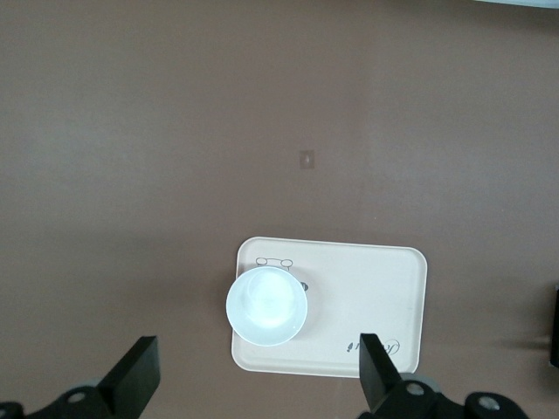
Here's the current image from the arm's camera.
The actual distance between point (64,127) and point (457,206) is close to 650 millimetres.
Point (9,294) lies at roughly 554 millimetres from the camera.
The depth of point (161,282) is 553 millimetres.
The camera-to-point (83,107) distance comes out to 540 millimetres.
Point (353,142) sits 543 millimetres from the camera.
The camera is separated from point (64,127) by 541 millimetres.
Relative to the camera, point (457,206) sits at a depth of 549 millimetres.
